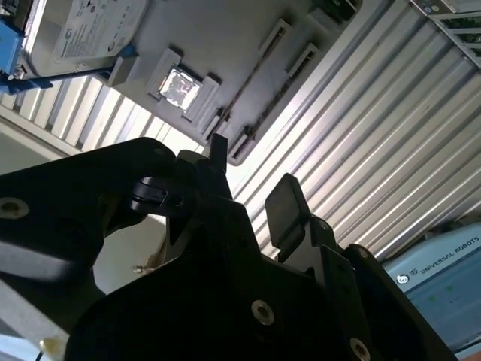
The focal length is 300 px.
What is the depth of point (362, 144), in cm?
35.0
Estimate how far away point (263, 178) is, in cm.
37.6
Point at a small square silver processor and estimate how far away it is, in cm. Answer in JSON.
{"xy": [179, 88], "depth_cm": 31.1}
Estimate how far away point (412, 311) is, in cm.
9.1
